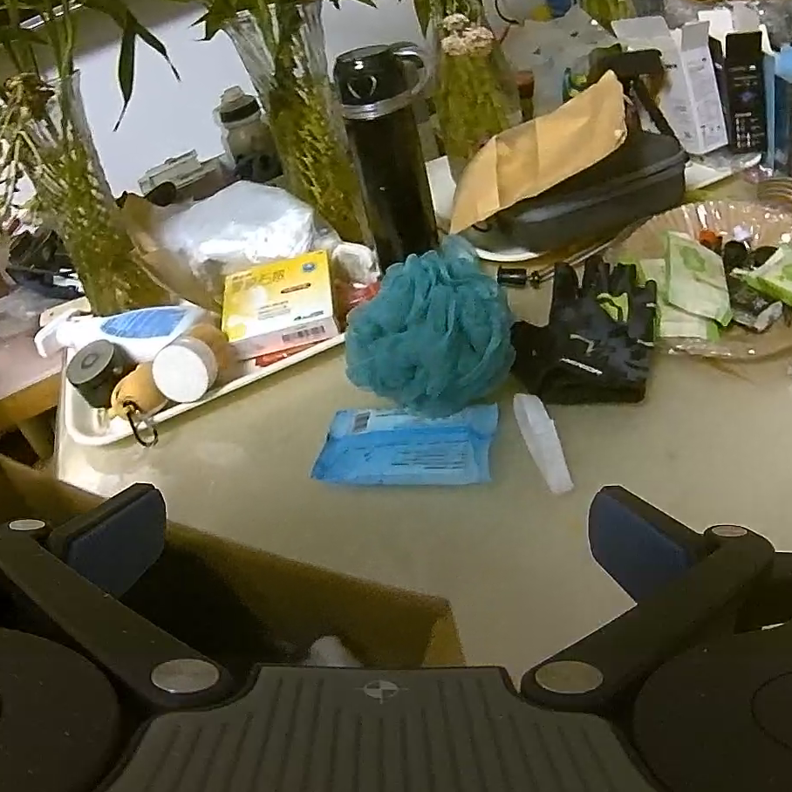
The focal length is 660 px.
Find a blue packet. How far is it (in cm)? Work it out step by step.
Location: (371, 445)
Opposite edges: (322, 450), (490, 443)
Apparent size = √((490 − 322)² + (450 − 443)²) = 168 px
Real size ≈ 12.6 cm
Depth = focal length × real size / apparent size = 660 × 12.6 / 168 = 49.5 cm
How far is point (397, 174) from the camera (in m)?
0.572
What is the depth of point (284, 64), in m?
0.622
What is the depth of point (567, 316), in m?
0.527
